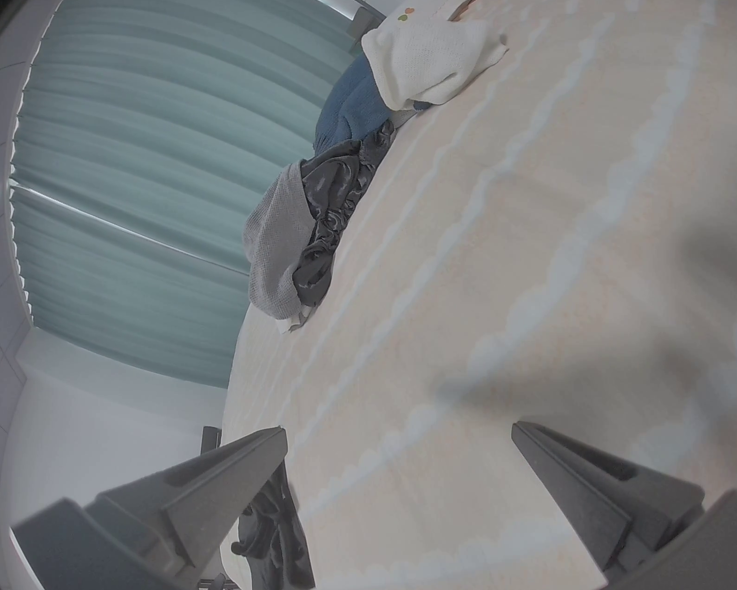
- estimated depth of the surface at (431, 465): 10.5 cm
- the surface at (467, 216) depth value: 14.3 cm
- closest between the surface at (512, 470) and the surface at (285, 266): The surface at (512, 470)
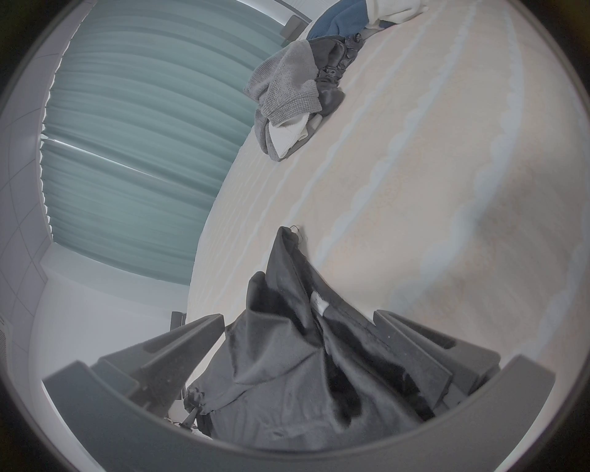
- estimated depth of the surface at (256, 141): 59.6 cm
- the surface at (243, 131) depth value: 120.4 cm
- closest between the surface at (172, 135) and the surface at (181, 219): The surface at (172, 135)
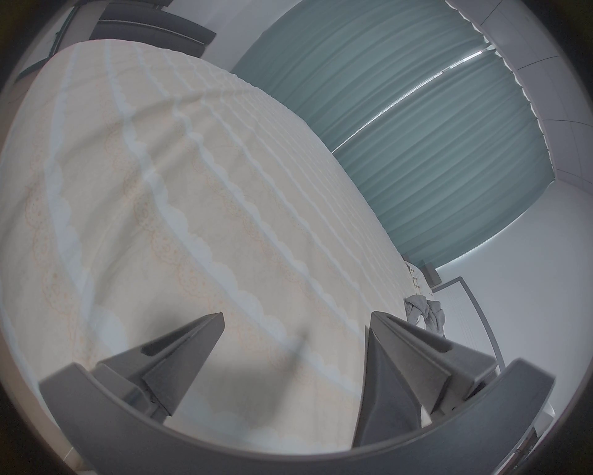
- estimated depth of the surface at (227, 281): 11.3 cm
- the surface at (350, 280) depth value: 26.2 cm
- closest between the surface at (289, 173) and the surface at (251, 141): The surface at (251, 141)
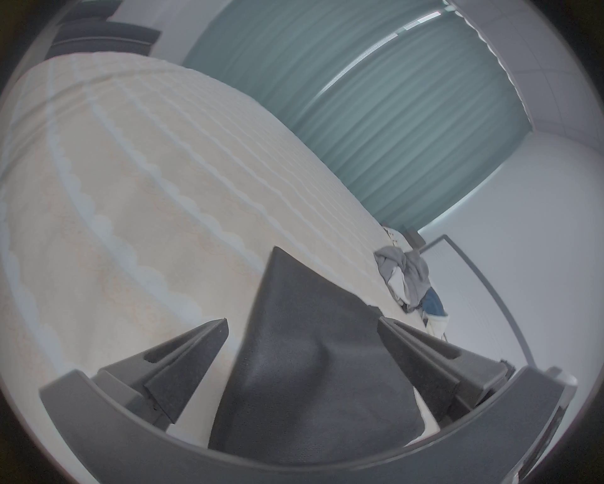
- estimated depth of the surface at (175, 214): 12.3 cm
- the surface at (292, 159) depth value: 51.8 cm
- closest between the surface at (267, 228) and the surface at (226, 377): The surface at (226, 377)
